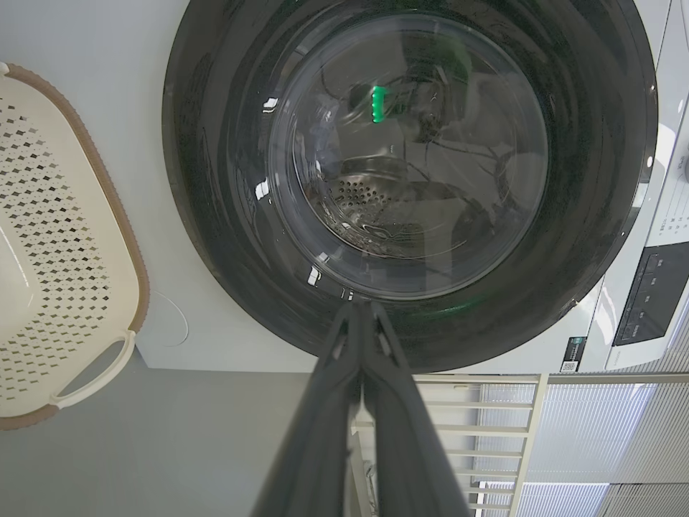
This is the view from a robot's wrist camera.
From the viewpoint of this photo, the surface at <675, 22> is 24.5 cm away.
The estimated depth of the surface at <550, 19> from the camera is 24.8 cm.
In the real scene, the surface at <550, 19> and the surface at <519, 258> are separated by 21.3 cm, point to point.
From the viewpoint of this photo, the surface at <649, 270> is 35.4 cm away.
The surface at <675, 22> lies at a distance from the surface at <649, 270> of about 24.1 cm.
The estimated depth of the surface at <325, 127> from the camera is 36.5 cm.
